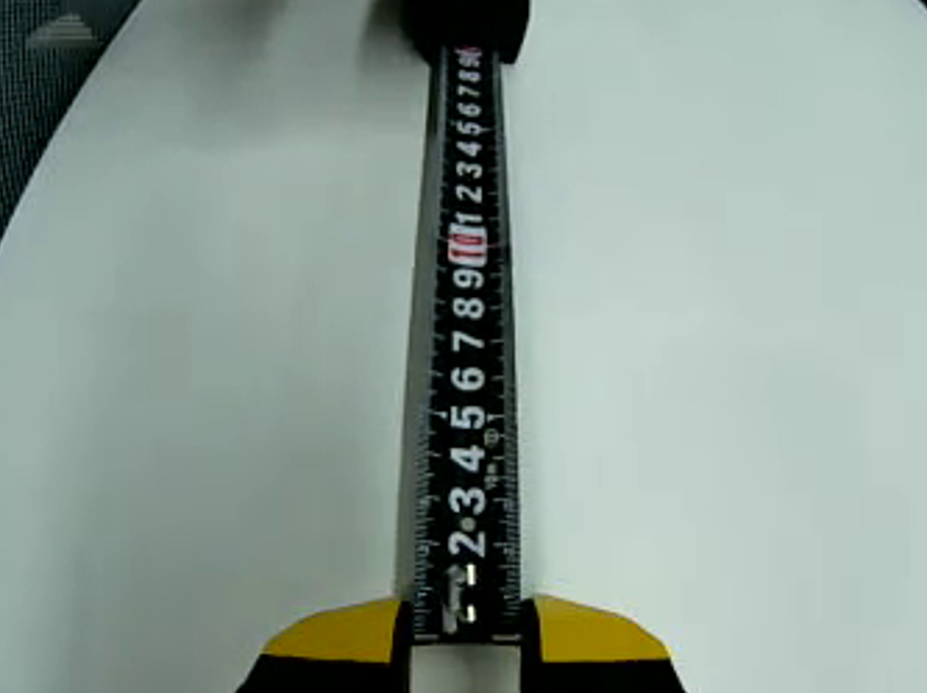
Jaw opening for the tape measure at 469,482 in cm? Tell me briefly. Approximately 2.2 centimetres.
